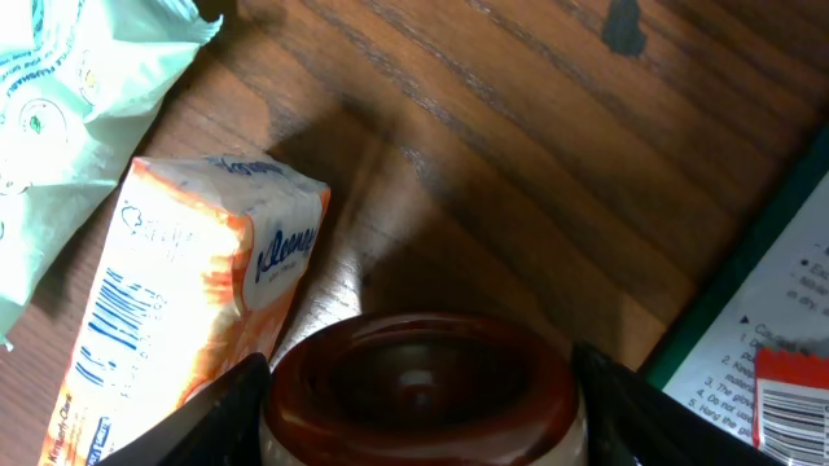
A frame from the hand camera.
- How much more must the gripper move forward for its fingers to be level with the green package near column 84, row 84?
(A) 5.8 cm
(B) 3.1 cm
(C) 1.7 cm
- B
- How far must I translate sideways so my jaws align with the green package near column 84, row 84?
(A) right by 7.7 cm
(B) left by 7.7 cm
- B
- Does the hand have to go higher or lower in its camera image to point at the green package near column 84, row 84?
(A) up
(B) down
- A
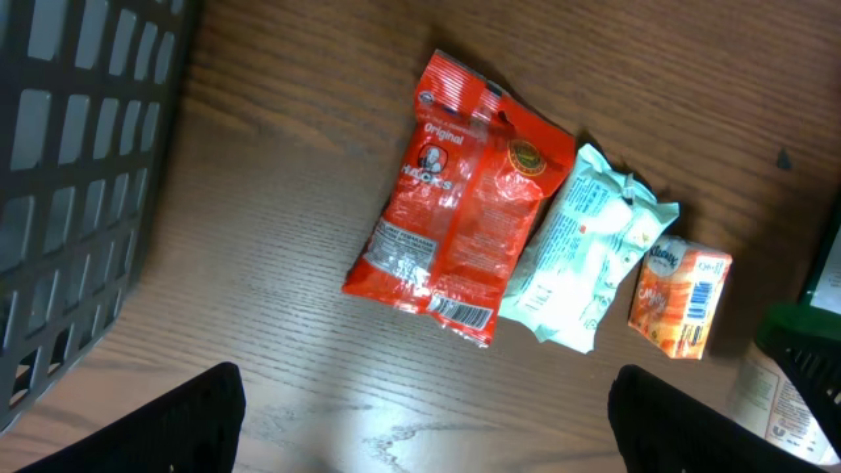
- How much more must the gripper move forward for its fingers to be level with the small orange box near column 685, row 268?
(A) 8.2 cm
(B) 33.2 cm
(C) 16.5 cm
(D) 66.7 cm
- C
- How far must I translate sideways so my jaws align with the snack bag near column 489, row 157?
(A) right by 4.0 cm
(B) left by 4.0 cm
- A
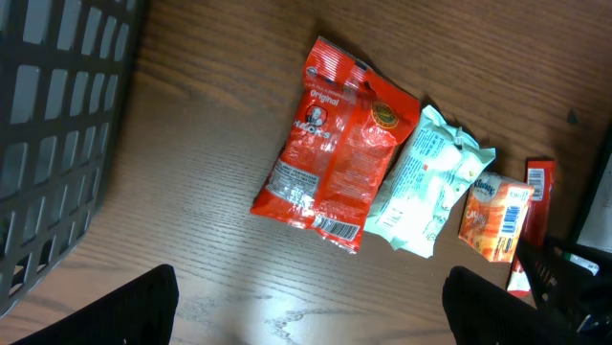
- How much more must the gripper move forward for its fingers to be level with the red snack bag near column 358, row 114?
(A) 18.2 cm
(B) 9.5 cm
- A
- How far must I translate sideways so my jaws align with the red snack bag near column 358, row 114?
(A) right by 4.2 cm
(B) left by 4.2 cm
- A
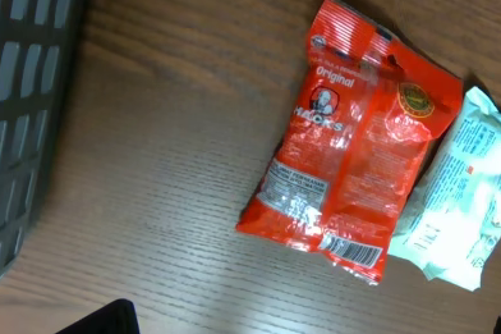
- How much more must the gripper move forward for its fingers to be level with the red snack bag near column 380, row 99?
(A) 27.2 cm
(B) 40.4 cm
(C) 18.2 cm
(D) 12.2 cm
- C
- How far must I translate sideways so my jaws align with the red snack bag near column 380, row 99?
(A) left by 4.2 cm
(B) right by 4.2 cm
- B
